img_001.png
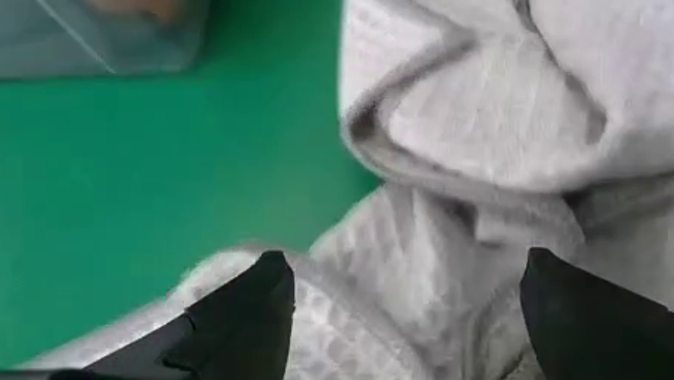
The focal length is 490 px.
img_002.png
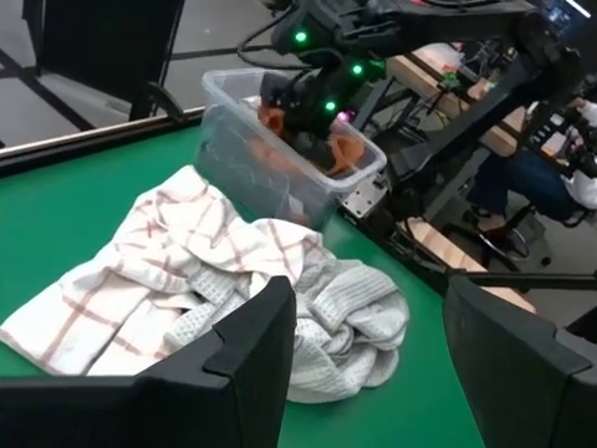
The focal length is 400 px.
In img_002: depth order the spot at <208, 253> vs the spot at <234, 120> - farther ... the spot at <234, 120>
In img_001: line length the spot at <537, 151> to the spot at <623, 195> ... 1 inch
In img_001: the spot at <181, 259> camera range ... 7 inches
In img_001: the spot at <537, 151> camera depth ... 5 inches
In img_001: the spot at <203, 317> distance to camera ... 3 inches
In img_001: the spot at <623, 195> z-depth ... 5 inches
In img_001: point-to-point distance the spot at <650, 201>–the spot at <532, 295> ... 2 inches
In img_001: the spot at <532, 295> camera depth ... 4 inches
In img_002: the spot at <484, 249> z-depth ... 101 inches
